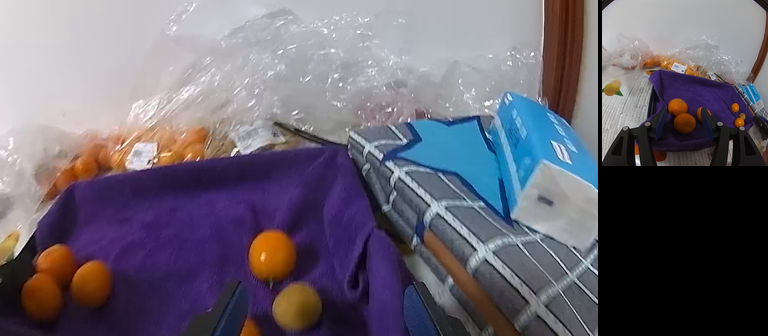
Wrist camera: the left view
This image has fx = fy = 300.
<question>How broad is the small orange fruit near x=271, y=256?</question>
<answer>1.2 in</answer>
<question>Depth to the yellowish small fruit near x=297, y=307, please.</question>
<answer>6.2 in</answer>
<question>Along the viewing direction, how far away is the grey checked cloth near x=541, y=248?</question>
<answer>6.8 in</answer>
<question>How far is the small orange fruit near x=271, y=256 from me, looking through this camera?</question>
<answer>7.4 in</answer>
